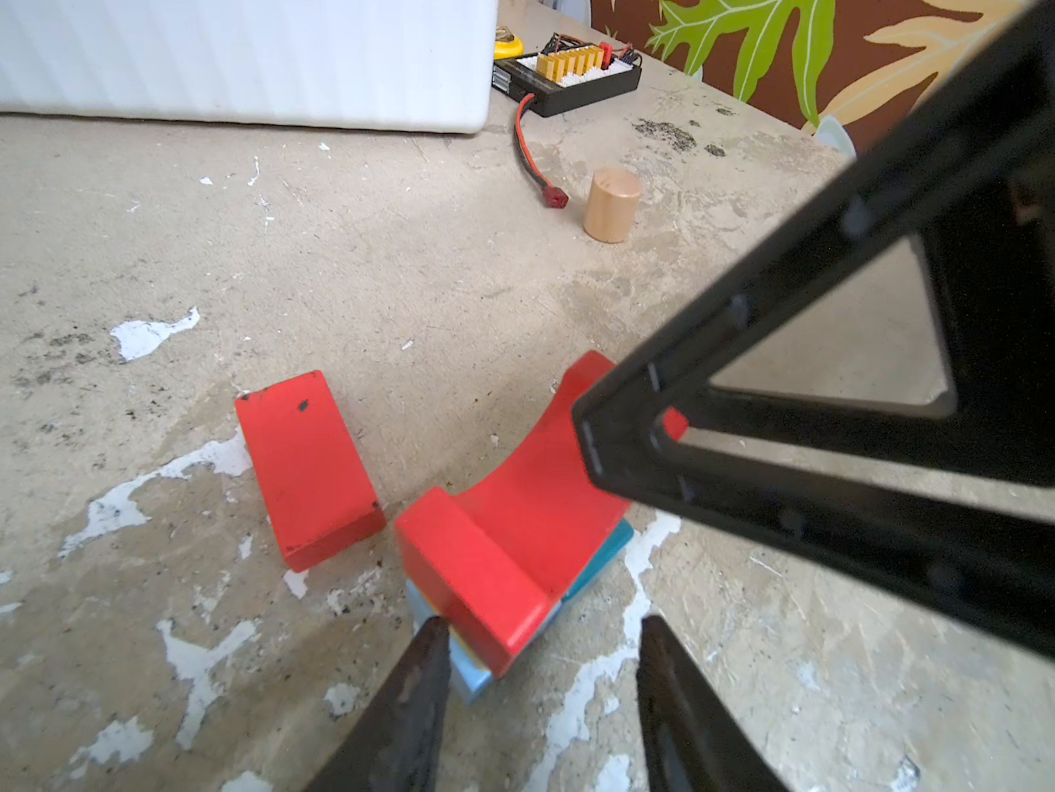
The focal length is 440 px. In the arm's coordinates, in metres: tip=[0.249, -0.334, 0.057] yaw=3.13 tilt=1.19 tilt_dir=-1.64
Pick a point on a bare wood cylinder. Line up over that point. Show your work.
Bare wood cylinder: pixel (611, 205)
Where the gripper would land: (539, 648)
Offset right in the picture ≈ 0.045 m
Offset up in the picture ≈ 0.218 m
Picture right, in the arm's axes = (cos(yaw), sin(yaw)) = (cos(3.13), sin(3.13)) = (-1.000, 0.012)
Picture up, in the arm's axes = (-sin(yaw), cos(yaw)) = (-0.012, -1.000)
Move = offset right · picture right + offset up · picture up = 0.045 · (-1.000, 0.012) + 0.218 · (-0.012, -1.000) = (-0.048, -0.217) m
Target = tip + move = (0.249, -0.334) + (-0.048, -0.217) = (0.201, -0.551) m
Distance to move = √((-0.048)² + (-0.217)²) = 0.222 m
Already lined up (within 0.02 m)? 0.222 ≥ 0.02, so no
